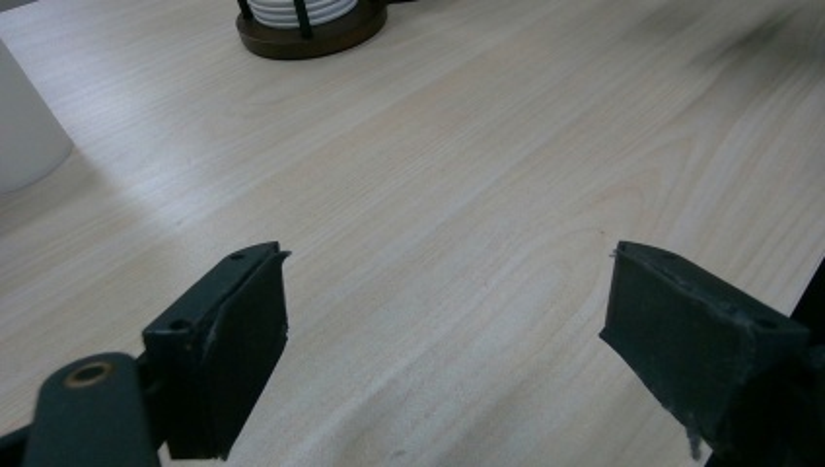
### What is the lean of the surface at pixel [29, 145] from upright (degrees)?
3 degrees.

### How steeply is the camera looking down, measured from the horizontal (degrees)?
50 degrees.

